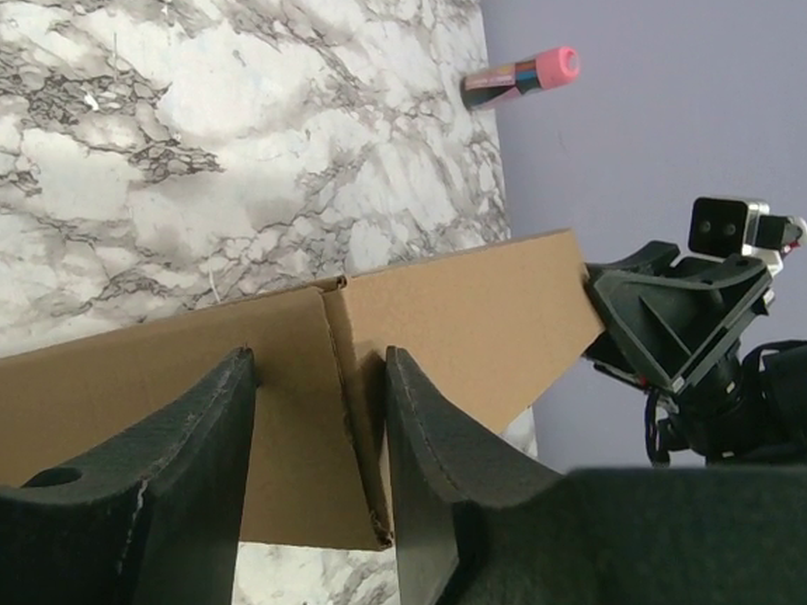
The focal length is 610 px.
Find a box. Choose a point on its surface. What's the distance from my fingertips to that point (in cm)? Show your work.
Where the fingertips would meet: at (315, 360), depth ≈ 14.9 cm
Box: at (486, 310), depth ≈ 23.1 cm
Forward = object depth − fingertip depth = 23.1 − 14.9 = 8.2 cm
Right of the fingertips ≈ 6.1 cm
Down from the fingertips ≈ -0.8 cm
Total distance = √(forward² + right² + down²) = √(8.2² + 6.1² + (-0.8)²) = 10.3 cm
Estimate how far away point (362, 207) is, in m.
0.511
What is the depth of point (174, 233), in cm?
33.7
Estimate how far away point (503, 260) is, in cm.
26.0
